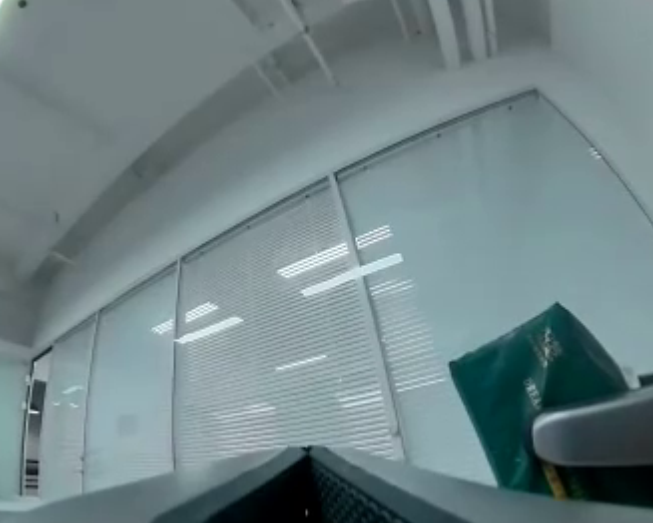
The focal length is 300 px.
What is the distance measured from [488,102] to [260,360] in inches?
62.86

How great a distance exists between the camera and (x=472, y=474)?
71.3 centimetres

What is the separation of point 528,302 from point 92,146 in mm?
2978

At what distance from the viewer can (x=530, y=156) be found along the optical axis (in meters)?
1.129

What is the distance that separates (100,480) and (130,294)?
132.0cm

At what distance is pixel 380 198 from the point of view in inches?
53.36

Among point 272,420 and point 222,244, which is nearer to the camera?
point 272,420

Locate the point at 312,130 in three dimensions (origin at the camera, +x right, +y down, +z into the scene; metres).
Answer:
(-0.078, -0.798, 1.792)

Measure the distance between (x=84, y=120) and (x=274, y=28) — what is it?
5.055ft

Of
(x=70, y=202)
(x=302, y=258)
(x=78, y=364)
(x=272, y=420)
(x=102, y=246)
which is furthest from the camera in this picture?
(x=102, y=246)

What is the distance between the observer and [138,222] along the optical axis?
2389mm

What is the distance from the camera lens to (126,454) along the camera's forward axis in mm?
1302

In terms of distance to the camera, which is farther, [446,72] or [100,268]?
[100,268]

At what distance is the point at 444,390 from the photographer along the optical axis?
874 millimetres

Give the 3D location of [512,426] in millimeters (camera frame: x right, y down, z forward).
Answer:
(117, 98, 154)

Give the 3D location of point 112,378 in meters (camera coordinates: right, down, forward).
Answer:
(-1.446, 0.757, 1.650)

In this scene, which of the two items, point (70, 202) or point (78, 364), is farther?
point (70, 202)

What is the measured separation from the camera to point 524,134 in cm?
119.0

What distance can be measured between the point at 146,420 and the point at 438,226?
5.763 feet

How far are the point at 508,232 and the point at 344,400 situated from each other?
0.852 m

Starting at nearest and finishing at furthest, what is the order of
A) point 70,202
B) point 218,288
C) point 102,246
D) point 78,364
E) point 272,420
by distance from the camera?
point 272,420, point 218,288, point 78,364, point 70,202, point 102,246

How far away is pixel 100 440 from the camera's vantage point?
145.2cm

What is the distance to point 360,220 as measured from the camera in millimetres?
1344
